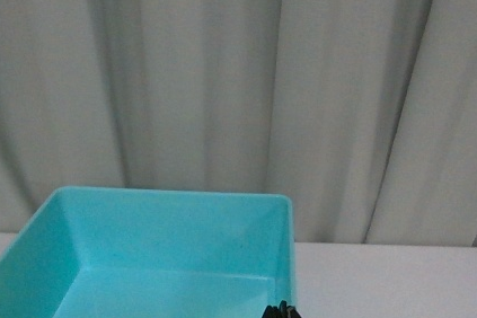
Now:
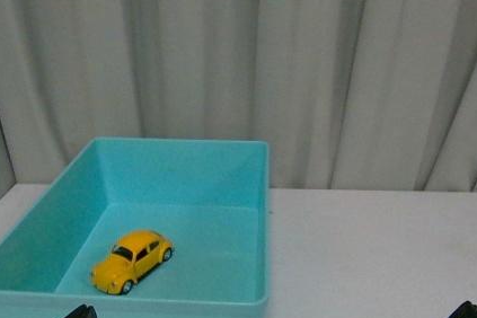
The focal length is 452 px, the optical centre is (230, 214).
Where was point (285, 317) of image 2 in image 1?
out of view
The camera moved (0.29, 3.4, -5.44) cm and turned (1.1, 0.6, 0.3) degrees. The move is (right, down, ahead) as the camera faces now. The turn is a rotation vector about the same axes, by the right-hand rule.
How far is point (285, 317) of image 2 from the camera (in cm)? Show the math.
Same point in image 1: out of view, so can't triangulate
Estimated depth ≈ 46.0 cm
